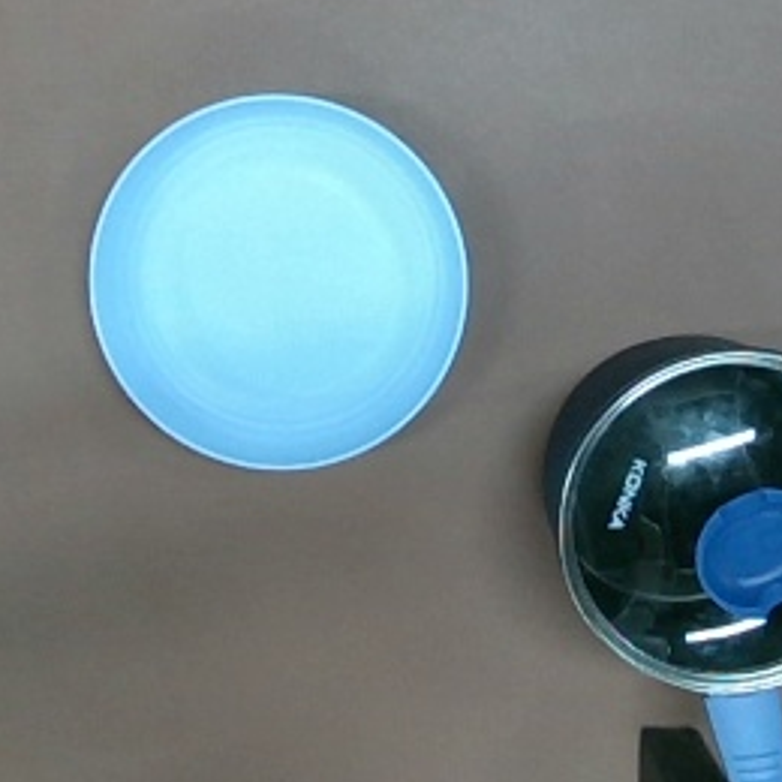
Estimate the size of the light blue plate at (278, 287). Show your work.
Actual size ≈ 20.0 cm
Opposite edges: (88, 282), (470, 282)
Size in pixels = 470 - 88 = 382 px
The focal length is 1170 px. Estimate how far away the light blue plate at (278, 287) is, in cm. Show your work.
Distance from the camera = focal length · actual size / size in pixels = 1170 · 20.0 / 382 = 61.3 cm
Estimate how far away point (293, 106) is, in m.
0.606
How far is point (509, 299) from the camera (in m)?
0.633
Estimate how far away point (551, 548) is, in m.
0.650
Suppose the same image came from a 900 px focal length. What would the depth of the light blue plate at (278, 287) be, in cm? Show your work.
Distance from the camera = focal length · actual size / size in pixels = 900 · 20.0 / 382 = 47.1 cm
